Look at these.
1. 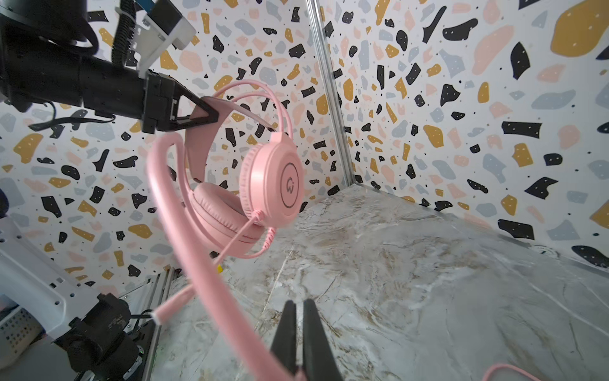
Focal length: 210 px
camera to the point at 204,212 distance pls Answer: 253mm.
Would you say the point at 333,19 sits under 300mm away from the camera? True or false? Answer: False.
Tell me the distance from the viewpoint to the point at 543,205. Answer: 384mm.
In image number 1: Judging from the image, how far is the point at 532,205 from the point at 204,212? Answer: 565mm.
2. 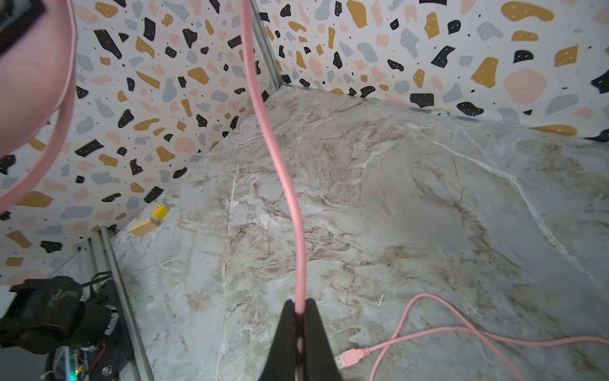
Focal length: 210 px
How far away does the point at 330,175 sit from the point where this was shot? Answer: 472mm.
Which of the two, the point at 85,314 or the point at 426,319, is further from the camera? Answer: The point at 85,314.
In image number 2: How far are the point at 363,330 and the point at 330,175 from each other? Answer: 277mm.
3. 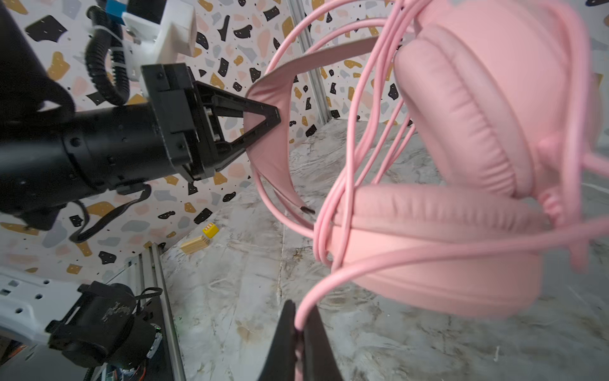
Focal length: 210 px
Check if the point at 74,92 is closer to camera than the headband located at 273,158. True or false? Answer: False.
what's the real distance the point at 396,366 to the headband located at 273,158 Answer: 265mm.
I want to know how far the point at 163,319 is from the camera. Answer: 414mm.
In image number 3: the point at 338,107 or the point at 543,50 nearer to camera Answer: The point at 543,50.
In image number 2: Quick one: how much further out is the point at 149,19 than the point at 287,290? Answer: 185mm.
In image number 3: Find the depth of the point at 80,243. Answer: 534mm.
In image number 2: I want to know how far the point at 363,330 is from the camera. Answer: 293mm.
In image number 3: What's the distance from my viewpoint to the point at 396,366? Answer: 250mm.
